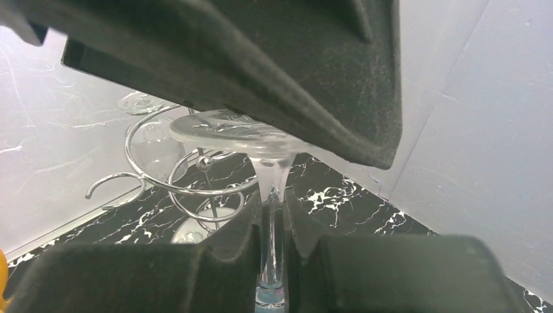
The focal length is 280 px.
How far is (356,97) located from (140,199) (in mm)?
551

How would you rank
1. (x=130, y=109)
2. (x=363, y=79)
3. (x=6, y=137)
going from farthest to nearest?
(x=6, y=137) → (x=130, y=109) → (x=363, y=79)

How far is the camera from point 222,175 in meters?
0.583

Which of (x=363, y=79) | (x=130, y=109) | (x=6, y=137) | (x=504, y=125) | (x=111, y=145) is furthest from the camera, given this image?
(x=111, y=145)

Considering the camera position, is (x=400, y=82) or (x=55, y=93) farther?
(x=55, y=93)

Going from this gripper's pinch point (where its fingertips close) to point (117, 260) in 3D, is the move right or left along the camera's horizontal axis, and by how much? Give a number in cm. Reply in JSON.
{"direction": "left", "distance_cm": 1.6}

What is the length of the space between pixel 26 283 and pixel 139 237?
0.497 meters

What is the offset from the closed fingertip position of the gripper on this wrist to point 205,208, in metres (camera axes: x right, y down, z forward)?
(-0.129, 0.070, 0.365)

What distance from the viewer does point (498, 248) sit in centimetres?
42.9

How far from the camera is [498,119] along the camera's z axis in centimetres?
36.1

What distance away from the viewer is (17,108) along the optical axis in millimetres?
401

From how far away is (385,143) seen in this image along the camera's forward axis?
0.071 metres

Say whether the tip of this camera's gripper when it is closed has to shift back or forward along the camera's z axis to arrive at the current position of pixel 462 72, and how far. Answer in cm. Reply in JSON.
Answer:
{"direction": "forward", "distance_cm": 21.9}

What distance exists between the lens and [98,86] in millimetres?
461

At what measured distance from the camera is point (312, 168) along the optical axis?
607mm

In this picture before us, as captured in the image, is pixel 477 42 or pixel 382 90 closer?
pixel 382 90

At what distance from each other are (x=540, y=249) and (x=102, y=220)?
0.681 m

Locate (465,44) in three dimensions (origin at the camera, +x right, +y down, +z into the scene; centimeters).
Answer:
(23.8, -14.5, 35.2)

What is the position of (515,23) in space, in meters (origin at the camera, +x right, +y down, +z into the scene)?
(0.266, -0.152, 0.312)

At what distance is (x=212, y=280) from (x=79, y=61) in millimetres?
94

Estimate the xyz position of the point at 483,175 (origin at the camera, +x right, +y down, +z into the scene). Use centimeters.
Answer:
(29.7, 2.3, 40.3)

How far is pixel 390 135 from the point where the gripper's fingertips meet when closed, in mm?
87

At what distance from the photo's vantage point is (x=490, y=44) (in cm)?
33.5

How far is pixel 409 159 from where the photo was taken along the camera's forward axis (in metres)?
0.476

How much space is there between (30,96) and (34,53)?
0.209ft

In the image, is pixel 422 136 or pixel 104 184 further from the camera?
pixel 104 184

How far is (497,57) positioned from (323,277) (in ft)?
1.364
